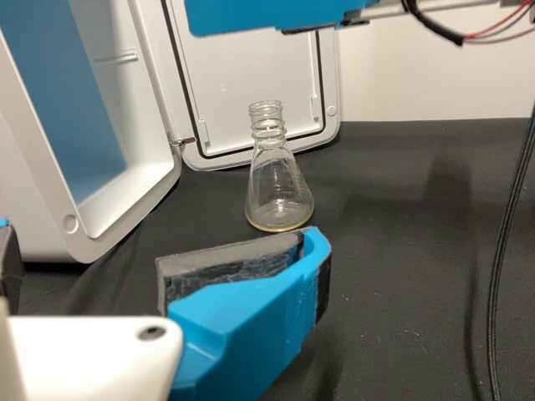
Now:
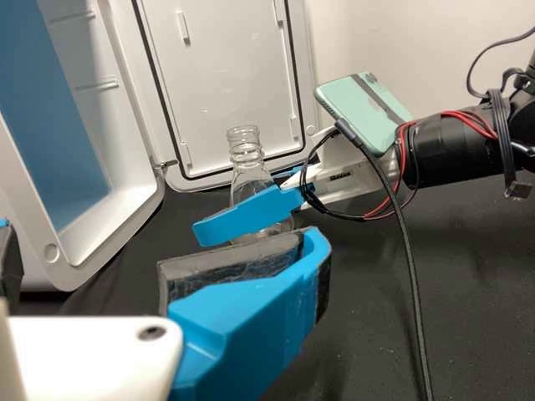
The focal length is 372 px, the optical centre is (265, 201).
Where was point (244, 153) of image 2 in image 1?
[266, 129]
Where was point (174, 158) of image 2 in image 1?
[191, 135]
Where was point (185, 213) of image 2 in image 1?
[202, 191]
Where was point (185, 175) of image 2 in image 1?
[202, 154]
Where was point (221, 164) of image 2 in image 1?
[240, 143]
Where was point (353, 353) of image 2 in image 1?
[376, 334]
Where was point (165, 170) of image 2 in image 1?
[182, 148]
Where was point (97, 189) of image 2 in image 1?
[114, 165]
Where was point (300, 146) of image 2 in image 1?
[320, 127]
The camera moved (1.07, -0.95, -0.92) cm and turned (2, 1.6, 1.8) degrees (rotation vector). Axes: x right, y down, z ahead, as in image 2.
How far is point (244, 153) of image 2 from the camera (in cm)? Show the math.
Match in image 1: (266, 129)
Lens distortion: small
Corrected for the turn = (266, 129) rotated by (-2, -1.6, -1.8) degrees = (254, 143)
Disparity in x = 254 - 244 = 10 px
Pixels from centre = 254 - 265 = -11 px
Depth = (focal length × move right - pixels from centre × move ahead) / disparity = (372 × 1.07 - (-11) × (-0.92)) / 10 = (398.04 - 10.12) / 10 = 387.92 / 10 = 38.8 cm
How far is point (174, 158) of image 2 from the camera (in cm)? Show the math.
Match in image 1: (191, 135)
Lens distortion: small
Corrected for the turn = (191, 135) rotated by (-2, -1.6, -1.8) degrees = (179, 150)
Disparity in y = 150 - 158 = -8 px, too small to triangulate
Estimated depth ≈ 58.9 cm
